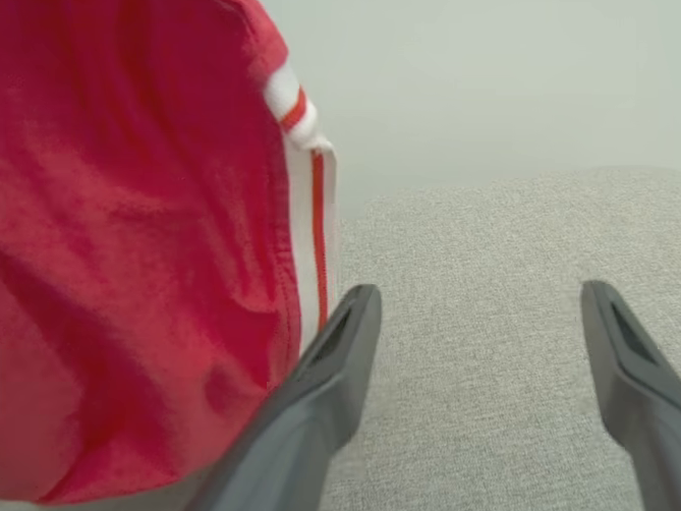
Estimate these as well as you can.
The distance from the camera to pixel 649,407 is 67 millimeters.
Taking depth into account, pixel 333,44 and pixel 657,263 are 542 millimeters apart.
Ranking pixel 333,44 and pixel 439,409 by depth, the farther comes out as pixel 333,44.
Of pixel 535,232 and pixel 586,267, the more distant from the viewpoint is pixel 535,232.
